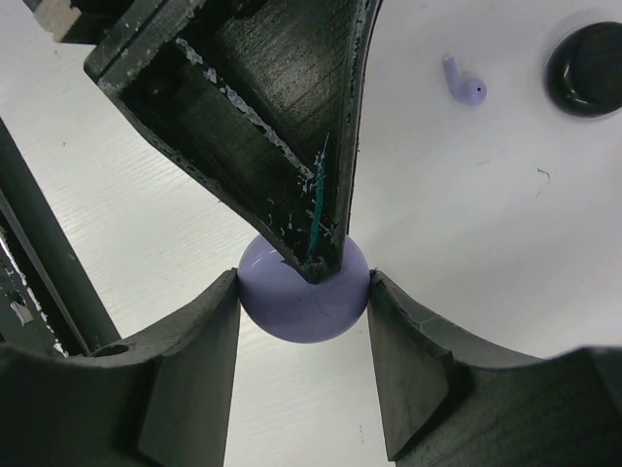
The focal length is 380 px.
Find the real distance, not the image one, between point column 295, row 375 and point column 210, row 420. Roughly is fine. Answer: That's roughly 175 millimetres.
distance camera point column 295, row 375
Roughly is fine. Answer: The depth is 265 millimetres.
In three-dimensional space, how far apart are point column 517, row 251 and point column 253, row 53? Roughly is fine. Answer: I get 215 millimetres.
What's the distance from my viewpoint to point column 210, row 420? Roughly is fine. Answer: Close to 98 millimetres.
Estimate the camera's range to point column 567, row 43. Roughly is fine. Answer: 206 millimetres.
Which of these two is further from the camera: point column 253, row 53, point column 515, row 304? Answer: It would be point column 515, row 304.
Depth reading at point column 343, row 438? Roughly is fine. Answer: Looks like 269 millimetres.
